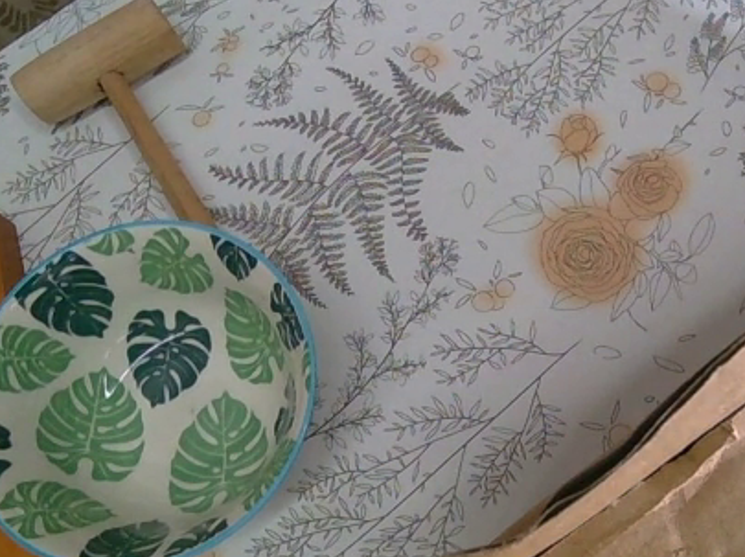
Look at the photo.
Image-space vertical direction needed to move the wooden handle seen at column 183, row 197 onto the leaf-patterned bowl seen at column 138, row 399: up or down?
Down.
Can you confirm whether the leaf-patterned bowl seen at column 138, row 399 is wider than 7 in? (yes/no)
No.
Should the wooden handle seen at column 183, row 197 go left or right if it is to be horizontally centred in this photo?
Right.
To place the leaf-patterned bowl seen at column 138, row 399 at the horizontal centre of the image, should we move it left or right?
Right.
